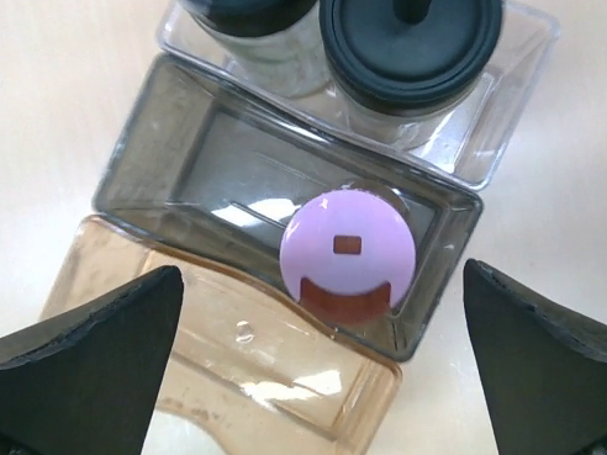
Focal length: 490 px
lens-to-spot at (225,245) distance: 27.0 centimetres.
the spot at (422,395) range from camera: 27.1 centimetres.
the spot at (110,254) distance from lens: 24.3 centimetres.
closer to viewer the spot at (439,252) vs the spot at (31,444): The spot at (31,444).
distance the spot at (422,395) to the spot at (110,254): 18.1 centimetres.
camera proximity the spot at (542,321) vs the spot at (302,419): The spot at (542,321).
